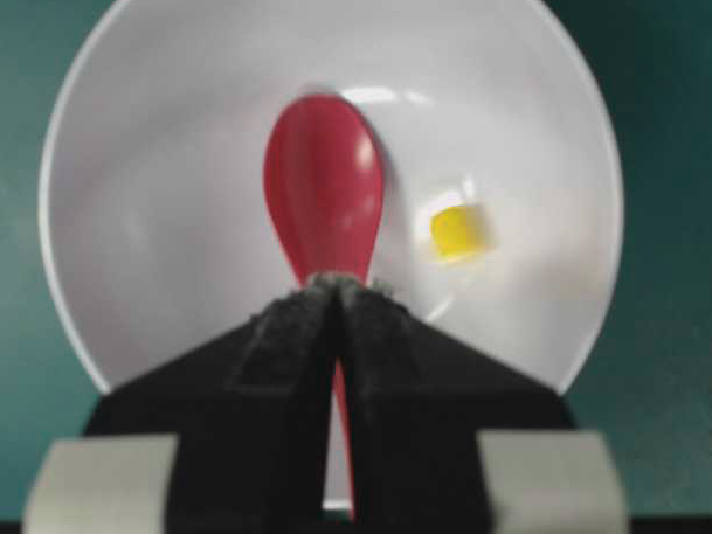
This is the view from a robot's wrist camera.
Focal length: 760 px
Operator: Quick one: the spot at pixel (557, 292) or the spot at pixel (240, 184), which is farther out from the camera? Reply in plain English.
Robot: That's the spot at pixel (240, 184).
Operator: distance camera the spot at pixel (106, 165)
Reply in plain English.
Robot: Close to 220 millimeters.
Operator: When you look at this photo, can you tell me which of the two, the spot at pixel (311, 147) or the spot at pixel (81, 118), is positioned farther away from the camera that took it? Reply in plain English.
Robot: That's the spot at pixel (311, 147).
Operator: Checking: how far is the spot at pixel (612, 385) from my camera right now? Reply in plain English.
Robot: Roughly 252 millimeters.
Operator: Is the separation between the spot at pixel (159, 228) and the camera under 110 millimeters?
Robot: no
Operator: Estimate how far the spot at pixel (81, 118) lies from the spot at pixel (557, 292) in the physical scene. Reply in plain English.
Robot: I get 137 millimeters.
